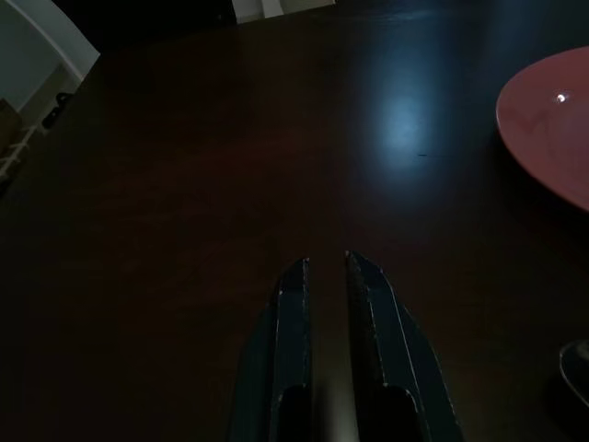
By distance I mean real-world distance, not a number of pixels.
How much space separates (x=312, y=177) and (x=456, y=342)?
13.0 cm

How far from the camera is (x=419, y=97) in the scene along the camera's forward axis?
289mm

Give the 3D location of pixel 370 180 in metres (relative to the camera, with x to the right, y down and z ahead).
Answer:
(0.044, -0.026, 0.235)

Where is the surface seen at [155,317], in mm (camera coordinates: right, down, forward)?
(-73, 48, 193)

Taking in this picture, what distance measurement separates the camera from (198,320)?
18.7 centimetres

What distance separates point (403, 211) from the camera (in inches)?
8.39

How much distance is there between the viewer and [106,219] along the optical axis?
0.253 meters

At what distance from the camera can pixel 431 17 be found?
0.385 m

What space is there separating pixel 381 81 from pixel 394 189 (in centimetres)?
13.3

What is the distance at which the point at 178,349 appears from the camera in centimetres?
17.8

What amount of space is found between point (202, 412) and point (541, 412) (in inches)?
5.04

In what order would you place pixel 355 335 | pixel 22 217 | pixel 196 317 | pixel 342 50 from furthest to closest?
pixel 342 50
pixel 22 217
pixel 196 317
pixel 355 335

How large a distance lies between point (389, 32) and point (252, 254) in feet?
0.953

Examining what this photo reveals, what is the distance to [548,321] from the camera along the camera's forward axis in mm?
158

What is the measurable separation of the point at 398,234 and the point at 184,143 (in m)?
0.186

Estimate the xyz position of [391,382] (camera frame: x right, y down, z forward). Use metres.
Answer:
(0.016, 0.028, 0.066)

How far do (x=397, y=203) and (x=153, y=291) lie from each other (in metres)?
0.143

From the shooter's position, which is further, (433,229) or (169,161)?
(169,161)

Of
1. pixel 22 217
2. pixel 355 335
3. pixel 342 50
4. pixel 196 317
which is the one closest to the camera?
pixel 355 335

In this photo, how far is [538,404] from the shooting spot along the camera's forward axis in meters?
0.140

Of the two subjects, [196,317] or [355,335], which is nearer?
[355,335]

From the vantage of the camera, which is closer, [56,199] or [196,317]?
[196,317]

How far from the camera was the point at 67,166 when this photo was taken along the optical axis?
30.8 cm
